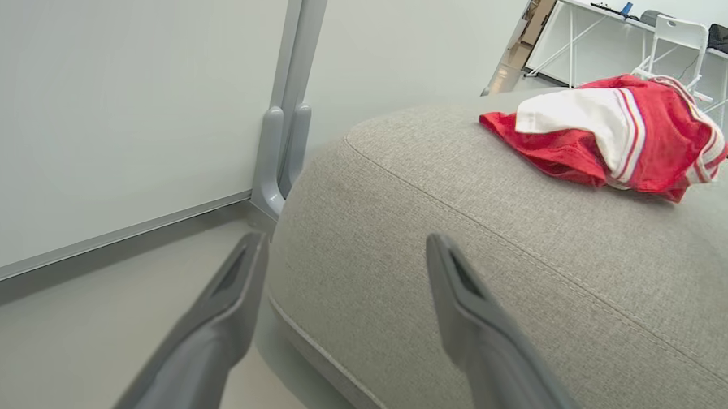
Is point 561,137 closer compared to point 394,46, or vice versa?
point 561,137

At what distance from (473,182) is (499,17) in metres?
1.022

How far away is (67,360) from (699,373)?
59.2 centimetres

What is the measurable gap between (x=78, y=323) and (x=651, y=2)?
13.718 ft

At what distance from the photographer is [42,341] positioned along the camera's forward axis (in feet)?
1.407

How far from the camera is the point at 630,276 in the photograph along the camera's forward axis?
0.987 feet

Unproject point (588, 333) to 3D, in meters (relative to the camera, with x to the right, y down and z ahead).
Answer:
(0.159, 0.092, 0.284)

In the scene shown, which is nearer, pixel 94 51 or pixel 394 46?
pixel 94 51

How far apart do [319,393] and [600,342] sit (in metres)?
0.349

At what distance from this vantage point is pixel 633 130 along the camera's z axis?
0.374 meters

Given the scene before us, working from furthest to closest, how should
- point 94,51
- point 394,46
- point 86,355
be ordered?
point 394,46, point 86,355, point 94,51

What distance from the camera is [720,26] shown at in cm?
289.5

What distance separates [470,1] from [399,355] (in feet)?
3.022

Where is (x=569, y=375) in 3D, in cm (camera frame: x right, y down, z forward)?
(14.6, 12.2, 28.3)

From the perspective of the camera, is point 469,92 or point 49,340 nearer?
point 49,340

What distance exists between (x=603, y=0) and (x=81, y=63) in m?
4.124

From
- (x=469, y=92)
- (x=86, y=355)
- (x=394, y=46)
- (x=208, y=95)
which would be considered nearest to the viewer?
(x=86, y=355)

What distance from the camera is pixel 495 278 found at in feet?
1.021

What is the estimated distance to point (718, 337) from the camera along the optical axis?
27.5cm

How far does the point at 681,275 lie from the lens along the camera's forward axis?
311mm

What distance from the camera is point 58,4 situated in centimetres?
34.2

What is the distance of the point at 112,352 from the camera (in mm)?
449

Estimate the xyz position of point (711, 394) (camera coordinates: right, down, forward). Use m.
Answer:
(0.227, 0.125, 0.258)
